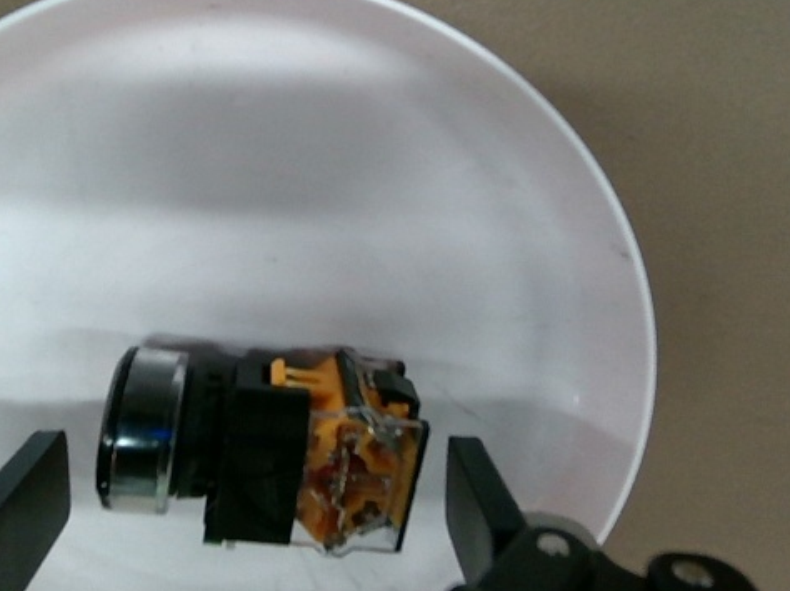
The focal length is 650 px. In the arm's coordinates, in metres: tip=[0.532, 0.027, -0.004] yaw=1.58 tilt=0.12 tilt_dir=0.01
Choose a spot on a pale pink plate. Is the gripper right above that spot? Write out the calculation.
Pale pink plate: pixel (220, 180)
Spot straight below the gripper: (263, 452)
Error right in the picture ~ -0.007 m
Error up in the picture ~ 0.071 m
Picture right, in the arm's axes = (cos(yaw), sin(yaw)) = (cos(1.58), sin(1.58)) = (-0.009, 1.000)
Picture up, in the arm's axes = (-sin(yaw), cos(yaw)) = (-1.000, -0.009)
Move = error right * picture right + error up * picture up = -0.007 * (-0.009, 1.000) + 0.071 * (-1.000, -0.009) = (-0.071, -0.008) m
New position = tip + move = (0.532, 0.027) + (-0.071, -0.008) = (0.461, 0.019) m
Length of the move = sqrt((-0.071)**2 + (-0.008)**2) = 0.071 m
Lined up (within 0.02 m)? 0.071 >= 0.02, so no
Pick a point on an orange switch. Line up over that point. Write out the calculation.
Orange switch: pixel (262, 446)
Spot straight below the gripper: (263, 452)
Error right in the picture ~ 0.002 m
Error up in the picture ~ 0.019 m
Picture right, in the arm's axes = (cos(yaw), sin(yaw)) = (cos(1.58), sin(1.58)) = (-0.009, 1.000)
Picture up, in the arm's axes = (-sin(yaw), cos(yaw)) = (-1.000, -0.009)
Move = error right * picture right + error up * picture up = 0.002 * (-0.009, 1.000) + 0.019 * (-1.000, -0.009) = (-0.019, 0.002) m
New position = tip + move = (0.532, 0.027) + (-0.019, 0.002) = (0.513, 0.029) m
Length of the move = sqrt((-0.019)**2 + 0.002**2) = 0.019 m
Lined up already (within 0.02 m)? 0.019 < 0.02, so yes
